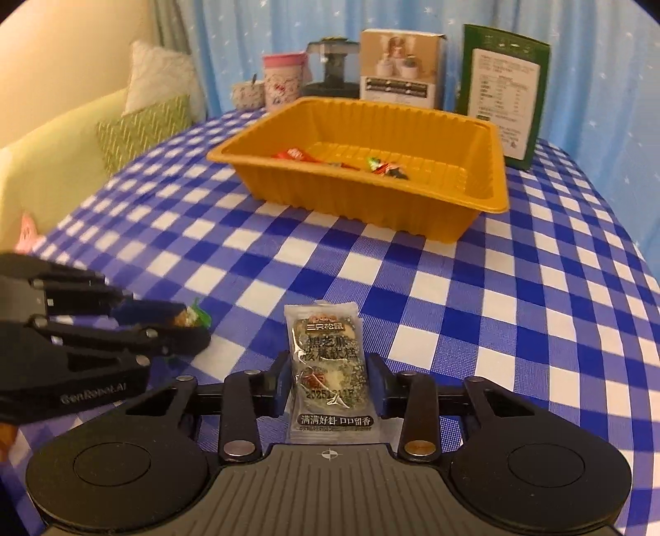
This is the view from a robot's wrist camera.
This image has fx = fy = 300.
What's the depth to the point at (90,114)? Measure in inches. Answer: Around 33.8 inches.
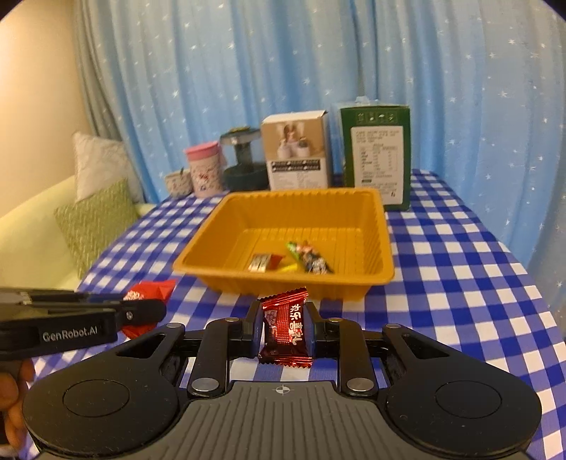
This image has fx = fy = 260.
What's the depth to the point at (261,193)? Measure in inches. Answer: Around 18.2 inches.
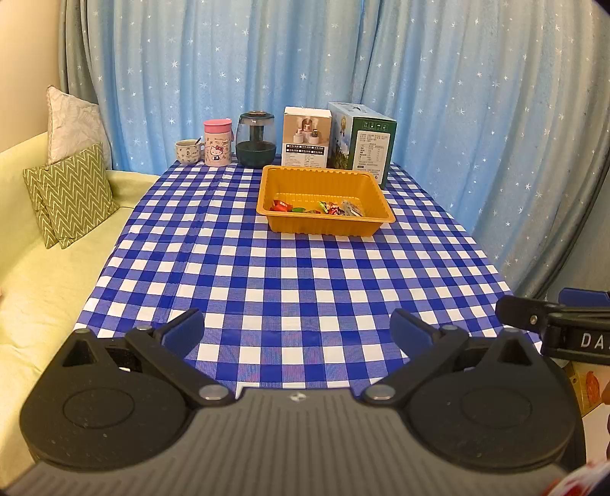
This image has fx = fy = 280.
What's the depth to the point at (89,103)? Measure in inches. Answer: Around 41.7 inches.
